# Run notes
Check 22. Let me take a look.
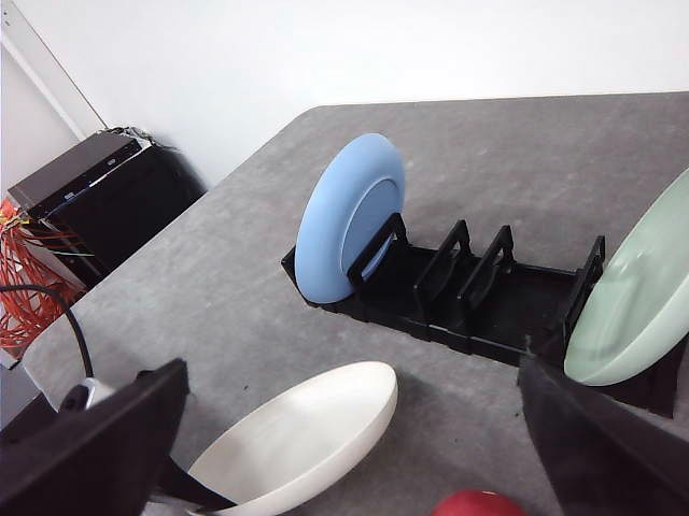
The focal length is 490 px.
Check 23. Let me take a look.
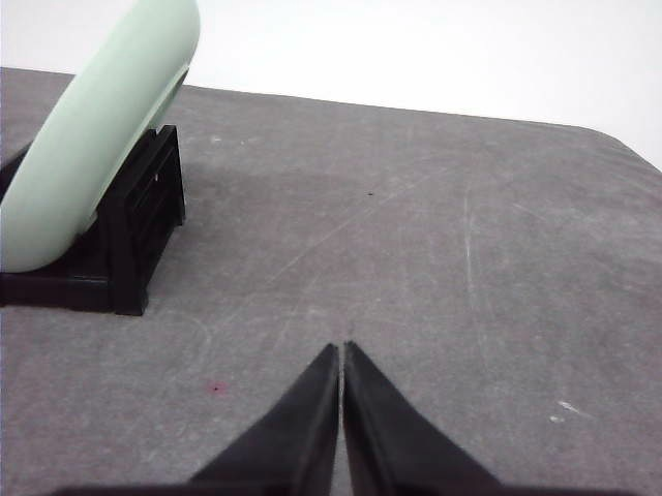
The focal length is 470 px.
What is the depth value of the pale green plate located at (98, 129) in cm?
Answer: About 20.4 centimeters
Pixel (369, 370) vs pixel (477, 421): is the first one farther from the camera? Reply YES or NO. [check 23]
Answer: NO
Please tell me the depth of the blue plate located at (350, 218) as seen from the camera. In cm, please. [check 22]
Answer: About 48.0 centimeters
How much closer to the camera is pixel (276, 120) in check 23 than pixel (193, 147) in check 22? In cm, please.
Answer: 105.4 centimeters
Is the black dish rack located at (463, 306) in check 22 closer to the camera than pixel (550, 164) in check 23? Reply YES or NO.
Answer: YES
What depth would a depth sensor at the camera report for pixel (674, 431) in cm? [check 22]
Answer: About 36.2 centimeters
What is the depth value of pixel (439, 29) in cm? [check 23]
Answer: About 62.6 centimeters
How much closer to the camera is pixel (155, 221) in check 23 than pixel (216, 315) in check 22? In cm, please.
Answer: 36.4 centimeters
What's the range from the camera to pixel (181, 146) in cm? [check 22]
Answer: About 169.8 centimeters
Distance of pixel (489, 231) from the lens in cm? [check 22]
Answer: About 59.5 centimeters
